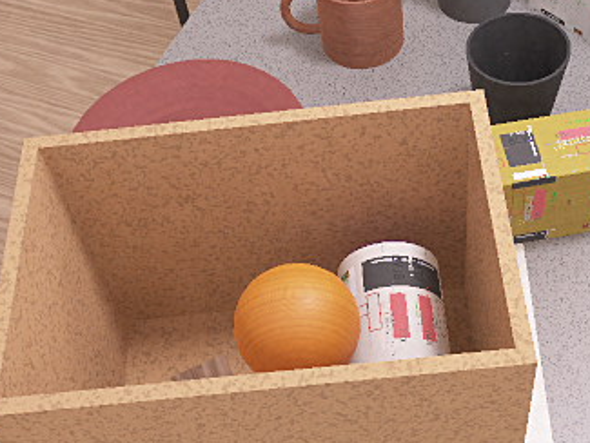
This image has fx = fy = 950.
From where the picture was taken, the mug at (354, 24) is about 90.4cm away.
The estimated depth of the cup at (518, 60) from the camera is 86.1cm.
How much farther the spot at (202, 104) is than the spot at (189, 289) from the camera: 17.4cm.
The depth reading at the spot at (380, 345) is 62.1cm.
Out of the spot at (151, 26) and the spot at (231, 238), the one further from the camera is the spot at (151, 26).
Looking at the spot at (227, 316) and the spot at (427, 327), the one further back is the spot at (227, 316).
